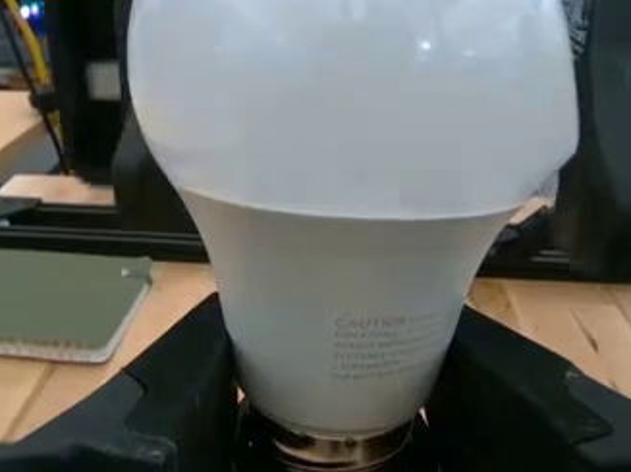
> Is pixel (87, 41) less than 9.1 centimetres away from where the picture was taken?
No.
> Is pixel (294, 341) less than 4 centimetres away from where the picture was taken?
No.
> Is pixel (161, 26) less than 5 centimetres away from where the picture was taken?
No.
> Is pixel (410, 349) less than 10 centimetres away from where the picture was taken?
Yes.
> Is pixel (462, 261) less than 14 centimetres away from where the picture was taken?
Yes.
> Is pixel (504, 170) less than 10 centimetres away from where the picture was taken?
Yes.
